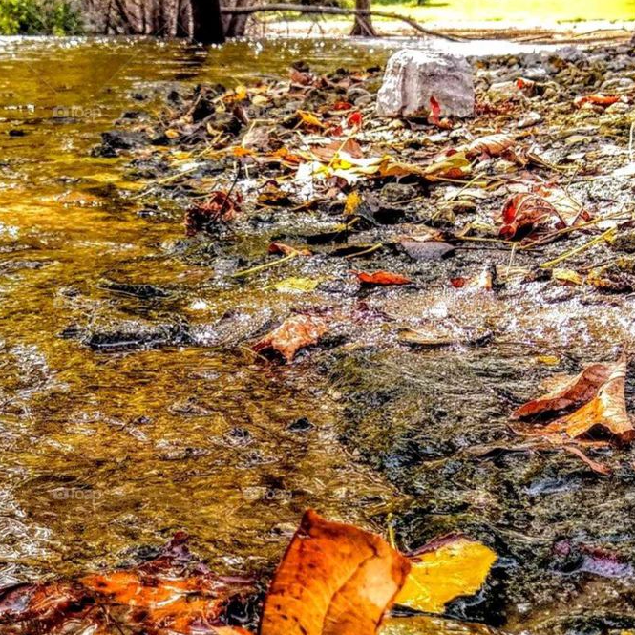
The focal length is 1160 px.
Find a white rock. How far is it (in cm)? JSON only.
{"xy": [427, 84], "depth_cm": 291.6}
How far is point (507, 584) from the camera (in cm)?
135.6
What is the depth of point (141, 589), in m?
1.362
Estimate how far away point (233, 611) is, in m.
1.342
